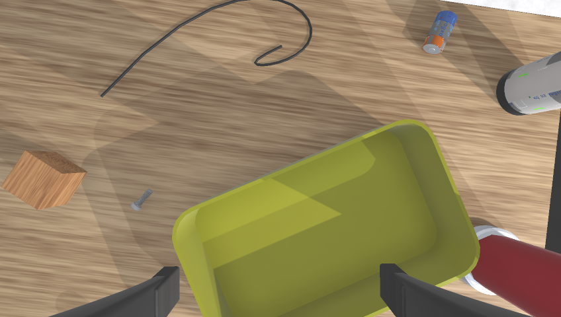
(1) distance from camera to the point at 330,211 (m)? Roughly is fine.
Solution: 0.41 m
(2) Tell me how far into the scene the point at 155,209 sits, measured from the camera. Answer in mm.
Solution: 408 mm
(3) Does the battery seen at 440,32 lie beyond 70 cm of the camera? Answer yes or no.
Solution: No
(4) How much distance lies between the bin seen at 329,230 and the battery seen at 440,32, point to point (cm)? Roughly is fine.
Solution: 30 cm
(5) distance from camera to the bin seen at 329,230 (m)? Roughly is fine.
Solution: 0.41 m
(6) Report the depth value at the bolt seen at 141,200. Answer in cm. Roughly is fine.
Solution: 40 cm
